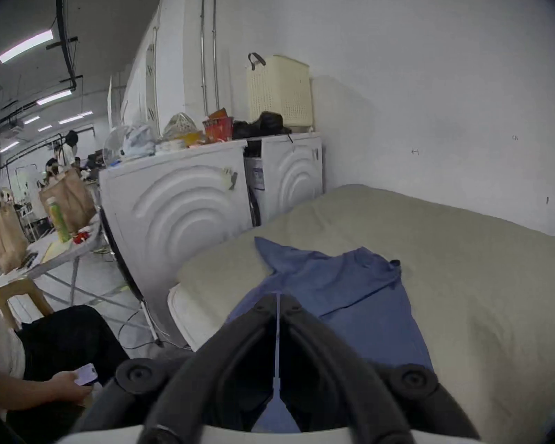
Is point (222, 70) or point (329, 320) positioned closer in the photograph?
point (329, 320)

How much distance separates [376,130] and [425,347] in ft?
3.86

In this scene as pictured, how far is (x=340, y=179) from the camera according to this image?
52.55 inches

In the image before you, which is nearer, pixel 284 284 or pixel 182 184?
pixel 284 284

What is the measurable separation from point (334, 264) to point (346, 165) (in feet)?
3.19

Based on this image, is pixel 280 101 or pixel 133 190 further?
pixel 280 101

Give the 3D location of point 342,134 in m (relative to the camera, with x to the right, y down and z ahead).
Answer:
(0.440, -0.591, 1.199)

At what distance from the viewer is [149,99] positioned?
1.66 metres

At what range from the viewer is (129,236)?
49.3 centimetres

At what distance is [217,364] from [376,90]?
136.3 cm

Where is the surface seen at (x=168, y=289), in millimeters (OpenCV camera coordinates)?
(-401, 251, 630)

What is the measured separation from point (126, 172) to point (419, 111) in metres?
1.38

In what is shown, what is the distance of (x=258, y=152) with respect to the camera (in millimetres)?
843

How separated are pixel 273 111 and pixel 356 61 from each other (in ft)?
2.17

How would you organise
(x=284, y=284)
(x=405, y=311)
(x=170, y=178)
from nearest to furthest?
(x=405, y=311) < (x=284, y=284) < (x=170, y=178)

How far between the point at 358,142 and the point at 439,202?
0.65 m

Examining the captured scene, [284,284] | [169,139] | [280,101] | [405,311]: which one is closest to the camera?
[405,311]

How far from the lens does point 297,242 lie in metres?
0.64

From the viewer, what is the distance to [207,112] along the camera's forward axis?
4.575ft

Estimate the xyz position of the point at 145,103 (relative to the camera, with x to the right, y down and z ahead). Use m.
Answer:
(-1.553, -1.360, 1.675)

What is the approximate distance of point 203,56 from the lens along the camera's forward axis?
1.17m

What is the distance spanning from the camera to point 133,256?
1.691 feet

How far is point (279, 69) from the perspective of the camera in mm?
882
